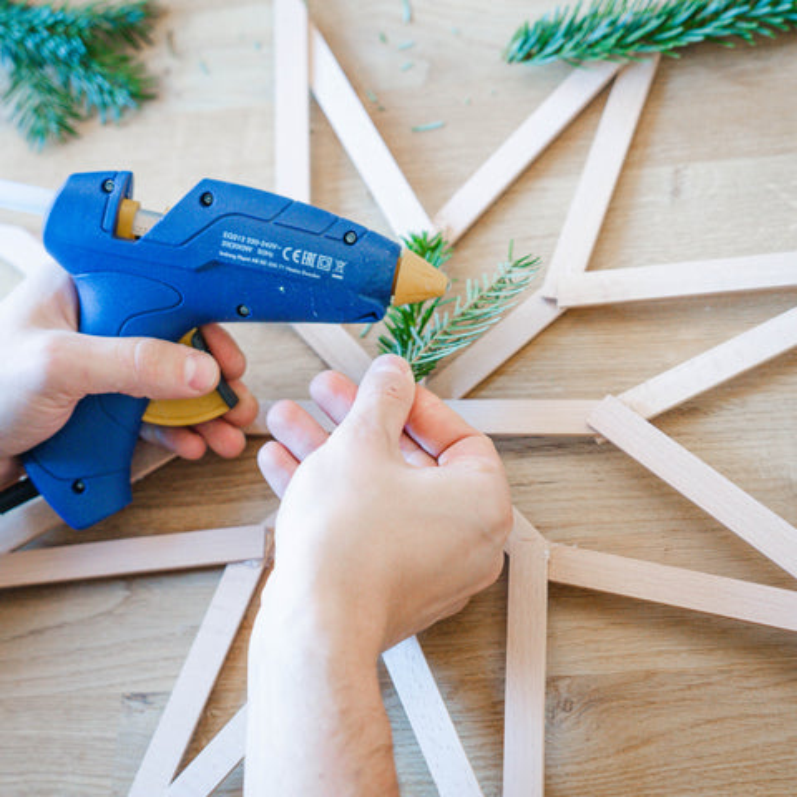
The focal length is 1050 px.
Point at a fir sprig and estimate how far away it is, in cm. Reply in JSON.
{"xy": [460, 319], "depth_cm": 50.6}
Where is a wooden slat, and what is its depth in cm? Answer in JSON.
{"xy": [488, 415], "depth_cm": 52.6}
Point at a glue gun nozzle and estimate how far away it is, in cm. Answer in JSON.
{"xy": [417, 279], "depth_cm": 47.4}
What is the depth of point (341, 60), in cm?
59.8
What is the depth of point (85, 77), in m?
0.598
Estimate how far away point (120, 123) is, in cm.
60.7
